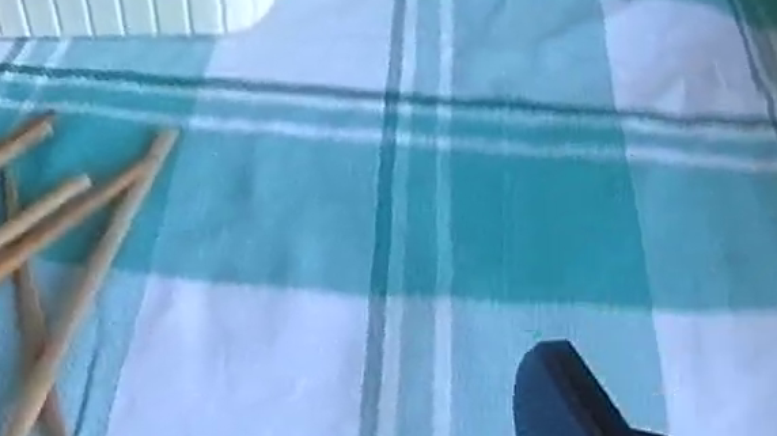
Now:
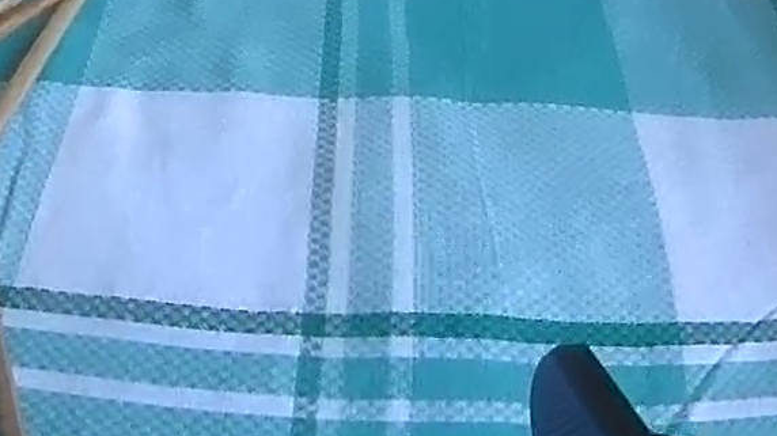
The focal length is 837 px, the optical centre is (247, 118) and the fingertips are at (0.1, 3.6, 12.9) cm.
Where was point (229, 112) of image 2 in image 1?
[286, 309]
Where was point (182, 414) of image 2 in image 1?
out of view
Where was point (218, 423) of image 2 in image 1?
out of view
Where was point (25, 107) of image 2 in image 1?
[98, 299]
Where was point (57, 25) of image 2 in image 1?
[125, 212]
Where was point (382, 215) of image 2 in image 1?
[423, 415]
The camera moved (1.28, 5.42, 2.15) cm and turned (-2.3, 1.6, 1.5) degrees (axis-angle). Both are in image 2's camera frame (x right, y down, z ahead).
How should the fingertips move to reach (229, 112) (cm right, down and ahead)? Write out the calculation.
Match in image 1: (286, 309)
Lens distortion: small
Without the rotation = (286, 309) rotated by (2.3, -1.6, -1.5) degrees = (267, 273)
Shift in y = 273 - 112 = 161 px
Pixels from centre = 273 - 118 = 155 px
Depth = (focal length × move down - pixels from centre × move ahead) / shift = (837 × 5.42 - 155 × 2.15) / 161 = (4536.54 - 333.25) / 161 = 4203.29 / 161 = 26.1 cm
Right of the camera = (x - centre x) × depth / focal length = (229 - 247) × 26.1 / 837 = -0.6 cm
Down from the camera = (y - centre y) × depth / focal length = (112 - 118) × 26.1 / 837 = -0.2 cm
Offset = (right, down, depth) - fingertips = (-0.6, -0.2, 26.1) - (0.1, 3.6, 12.9) = (-0.7, -3.8, 13.2) cm
Between the fingers? no
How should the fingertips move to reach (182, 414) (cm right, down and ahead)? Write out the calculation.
Match in image 1: out of view, so can't triangulate
Estimated depth ≈ 18.7 cm
Right of the camera ≈ -1.5 cm
Down from the camera ≈ 6.9 cm
Offset = (right, down, depth) - fingertips = (-1.5, 6.9, 18.7) - (0.1, 3.6, 12.9) = (-1.6, 3.3, 5.8) cm
Between the fingers? no
